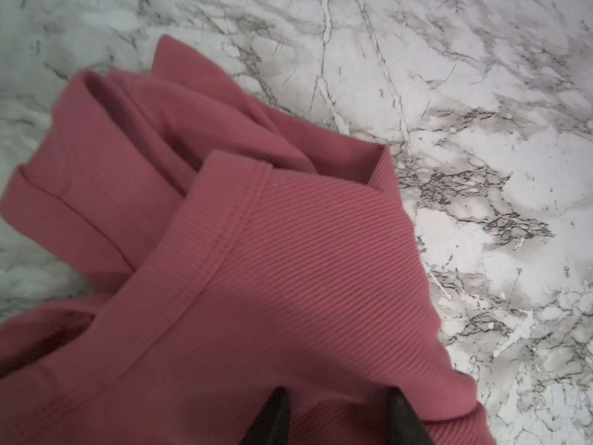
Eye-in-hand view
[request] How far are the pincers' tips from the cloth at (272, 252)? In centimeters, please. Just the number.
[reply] 5.4
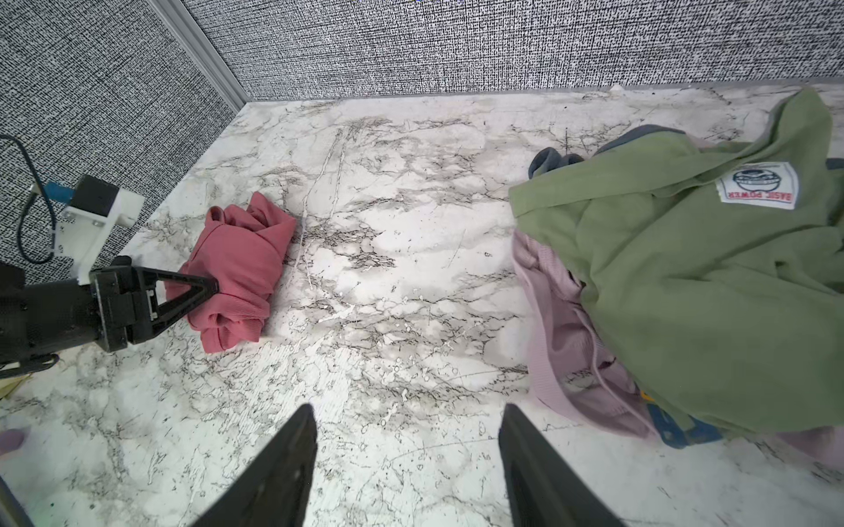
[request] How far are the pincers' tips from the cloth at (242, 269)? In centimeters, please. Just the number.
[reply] 33.8
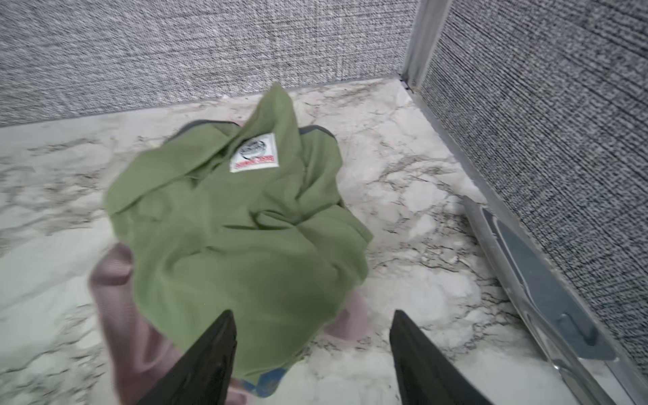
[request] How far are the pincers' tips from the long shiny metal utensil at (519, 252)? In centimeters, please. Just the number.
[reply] 23.7
